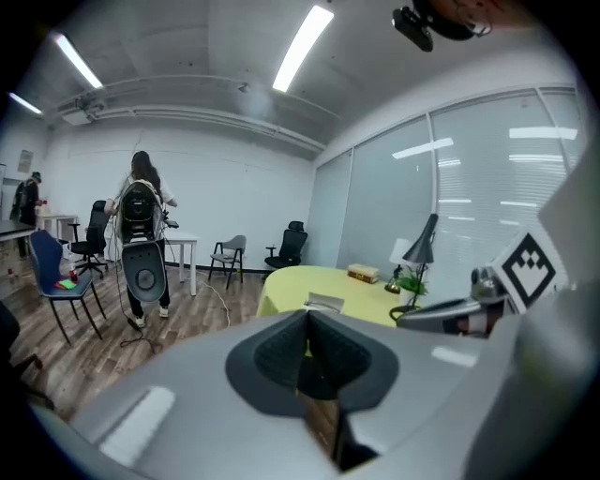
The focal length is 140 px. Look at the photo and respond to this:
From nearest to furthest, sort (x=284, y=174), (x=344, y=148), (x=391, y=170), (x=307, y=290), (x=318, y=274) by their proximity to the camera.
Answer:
1. (x=307, y=290)
2. (x=318, y=274)
3. (x=391, y=170)
4. (x=344, y=148)
5. (x=284, y=174)

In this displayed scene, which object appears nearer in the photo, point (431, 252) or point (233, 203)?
point (431, 252)

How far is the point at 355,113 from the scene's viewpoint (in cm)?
181.3

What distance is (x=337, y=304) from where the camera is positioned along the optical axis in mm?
572

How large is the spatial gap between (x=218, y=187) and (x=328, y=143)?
91.63 inches

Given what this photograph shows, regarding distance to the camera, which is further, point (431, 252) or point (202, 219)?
point (202, 219)

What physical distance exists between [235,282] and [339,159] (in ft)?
9.039

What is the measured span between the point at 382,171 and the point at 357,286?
129.9 cm

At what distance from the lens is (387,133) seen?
4.263 feet

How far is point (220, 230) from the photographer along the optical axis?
2484 millimetres

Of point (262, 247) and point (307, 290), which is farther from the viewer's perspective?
point (262, 247)

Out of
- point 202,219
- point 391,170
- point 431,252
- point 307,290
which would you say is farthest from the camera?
point 202,219

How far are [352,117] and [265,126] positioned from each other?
1.524m

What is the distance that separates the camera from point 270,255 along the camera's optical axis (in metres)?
2.693

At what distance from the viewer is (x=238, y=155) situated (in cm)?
246.2

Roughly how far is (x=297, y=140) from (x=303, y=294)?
9.444 feet

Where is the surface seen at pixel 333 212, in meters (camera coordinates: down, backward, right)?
(-0.422, -2.182, 0.486)

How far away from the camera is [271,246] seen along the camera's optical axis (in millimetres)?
2887

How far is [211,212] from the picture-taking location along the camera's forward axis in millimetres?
2384

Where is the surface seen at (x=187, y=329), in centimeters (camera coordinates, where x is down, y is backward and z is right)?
(87.1, -98.9, -109.9)

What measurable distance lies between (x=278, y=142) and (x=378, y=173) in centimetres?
236.0

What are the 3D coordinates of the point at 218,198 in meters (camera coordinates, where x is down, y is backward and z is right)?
(-0.780, -2.415, -1.602)

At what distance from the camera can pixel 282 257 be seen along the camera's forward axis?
2.748m
